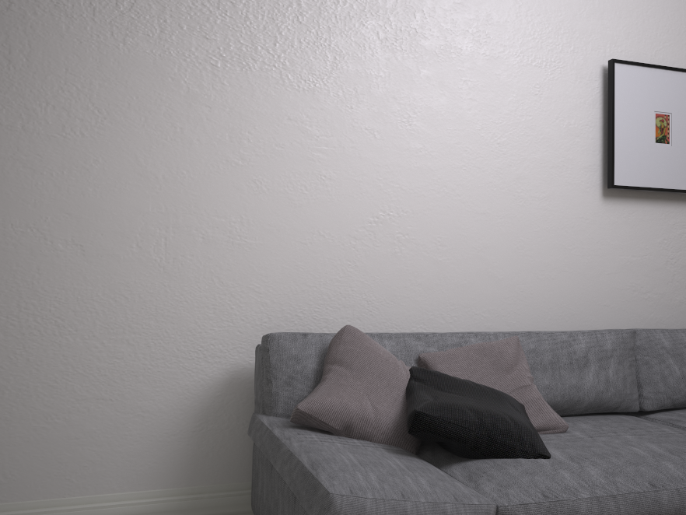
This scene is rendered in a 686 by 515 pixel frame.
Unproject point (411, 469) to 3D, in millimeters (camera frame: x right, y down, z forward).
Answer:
(171, 531, 1731)

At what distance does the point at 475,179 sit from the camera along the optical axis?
9.42ft

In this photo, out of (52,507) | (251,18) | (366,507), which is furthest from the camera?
(251,18)

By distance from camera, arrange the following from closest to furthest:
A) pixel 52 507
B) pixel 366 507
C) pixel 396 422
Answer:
pixel 366 507, pixel 396 422, pixel 52 507

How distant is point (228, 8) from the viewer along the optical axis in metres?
2.57

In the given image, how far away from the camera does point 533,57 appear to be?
296 cm

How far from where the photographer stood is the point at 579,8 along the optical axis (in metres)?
3.04

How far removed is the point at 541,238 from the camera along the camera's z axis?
2966 mm

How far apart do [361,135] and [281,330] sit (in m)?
0.82

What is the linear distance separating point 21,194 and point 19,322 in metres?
0.43

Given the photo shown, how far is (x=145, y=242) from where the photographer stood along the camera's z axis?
2468mm

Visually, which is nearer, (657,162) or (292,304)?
(292,304)

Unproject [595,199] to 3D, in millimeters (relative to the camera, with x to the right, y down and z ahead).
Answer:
(1130, -260, 3055)

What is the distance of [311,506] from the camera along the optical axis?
1.54 metres

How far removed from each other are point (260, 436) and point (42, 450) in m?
0.81

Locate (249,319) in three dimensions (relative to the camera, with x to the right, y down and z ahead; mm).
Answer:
(-348, 230, 2575)

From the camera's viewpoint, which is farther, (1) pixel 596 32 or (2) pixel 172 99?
(1) pixel 596 32

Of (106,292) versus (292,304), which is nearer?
(106,292)

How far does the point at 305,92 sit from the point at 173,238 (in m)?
0.75

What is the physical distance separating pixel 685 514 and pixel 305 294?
1453 mm

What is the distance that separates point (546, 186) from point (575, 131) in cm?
29

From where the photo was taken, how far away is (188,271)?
251 cm

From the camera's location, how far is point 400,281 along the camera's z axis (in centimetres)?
276
